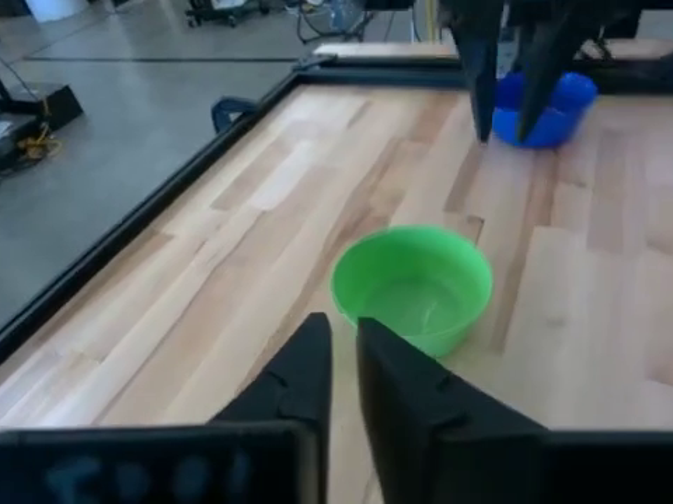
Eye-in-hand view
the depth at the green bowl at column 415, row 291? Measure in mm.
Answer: Around 394 mm
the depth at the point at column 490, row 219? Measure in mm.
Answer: Around 451 mm
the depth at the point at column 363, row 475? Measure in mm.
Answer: Around 287 mm
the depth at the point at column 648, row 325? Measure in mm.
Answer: Around 343 mm
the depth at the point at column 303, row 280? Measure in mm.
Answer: Around 424 mm
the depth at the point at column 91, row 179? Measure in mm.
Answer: Around 2460 mm
